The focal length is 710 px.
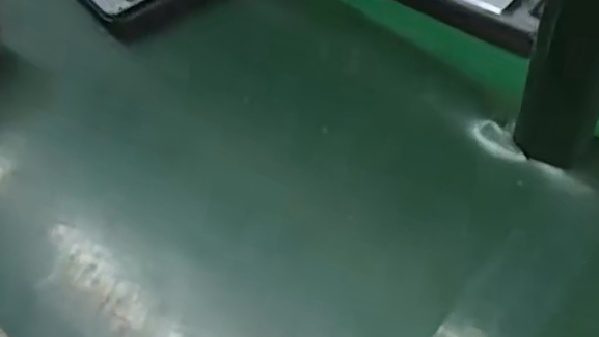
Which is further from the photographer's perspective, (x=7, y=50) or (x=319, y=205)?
(x=7, y=50)

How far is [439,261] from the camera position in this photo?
486 mm

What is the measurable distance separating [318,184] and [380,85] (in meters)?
0.10

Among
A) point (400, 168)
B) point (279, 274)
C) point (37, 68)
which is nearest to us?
point (279, 274)

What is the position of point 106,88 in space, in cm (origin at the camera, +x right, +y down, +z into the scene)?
(-15.5, -6.4, 59.5)

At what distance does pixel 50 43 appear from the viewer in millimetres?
643

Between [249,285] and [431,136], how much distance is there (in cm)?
18.3

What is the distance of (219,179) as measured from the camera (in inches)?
21.13

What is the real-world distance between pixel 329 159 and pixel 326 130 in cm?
2.8

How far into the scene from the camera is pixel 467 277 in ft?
1.55

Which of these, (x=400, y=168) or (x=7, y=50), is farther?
(x=7, y=50)

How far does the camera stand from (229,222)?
1.685ft

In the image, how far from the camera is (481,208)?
1.650ft

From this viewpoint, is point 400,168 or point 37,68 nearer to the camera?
point 400,168

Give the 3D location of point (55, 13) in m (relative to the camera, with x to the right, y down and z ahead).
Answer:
(-0.218, -0.139, 0.668)

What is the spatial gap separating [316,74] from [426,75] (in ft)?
0.30

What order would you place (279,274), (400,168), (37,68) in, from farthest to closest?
(37,68) > (400,168) > (279,274)

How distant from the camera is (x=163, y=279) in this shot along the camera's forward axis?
47.6cm

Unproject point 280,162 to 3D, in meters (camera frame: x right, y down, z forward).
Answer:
(-0.013, -0.004, 0.545)

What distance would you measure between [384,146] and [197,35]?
200mm

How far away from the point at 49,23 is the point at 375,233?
36.2 centimetres

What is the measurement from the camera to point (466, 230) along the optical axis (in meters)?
0.50

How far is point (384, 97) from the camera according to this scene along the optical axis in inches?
22.52
